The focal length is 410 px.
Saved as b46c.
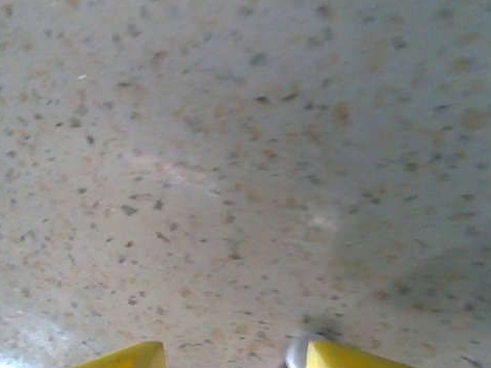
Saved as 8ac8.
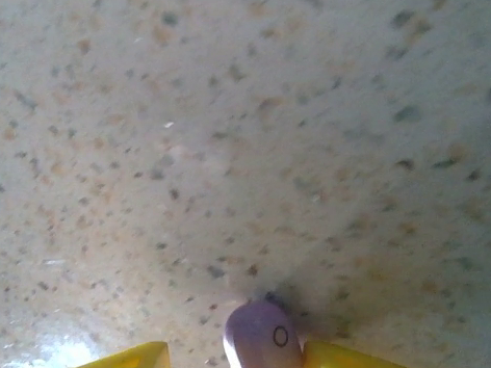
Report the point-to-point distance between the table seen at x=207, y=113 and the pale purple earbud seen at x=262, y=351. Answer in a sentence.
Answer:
The Euclidean distance from the table seen at x=207, y=113 to the pale purple earbud seen at x=262, y=351 measures 1.9 inches.
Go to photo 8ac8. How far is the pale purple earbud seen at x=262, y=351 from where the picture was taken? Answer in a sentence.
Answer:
Relative to the camera, the pale purple earbud seen at x=262, y=351 sits at a depth of 3.3 inches.
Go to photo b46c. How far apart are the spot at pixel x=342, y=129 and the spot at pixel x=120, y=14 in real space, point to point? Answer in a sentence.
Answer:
In the real scene, the spot at pixel x=342, y=129 and the spot at pixel x=120, y=14 are separated by 2.1 inches, point to point.
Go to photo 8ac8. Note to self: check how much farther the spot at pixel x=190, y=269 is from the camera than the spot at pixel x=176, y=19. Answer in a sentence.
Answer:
Subtracting the depth of the spot at pixel x=176, y=19 from that of the spot at pixel x=190, y=269 gives 1.1 inches.
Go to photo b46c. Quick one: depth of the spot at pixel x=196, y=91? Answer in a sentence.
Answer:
Measured from the camera, the spot at pixel x=196, y=91 is 3.6 inches away.
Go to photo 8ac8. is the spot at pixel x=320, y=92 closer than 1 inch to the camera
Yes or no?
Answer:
No.
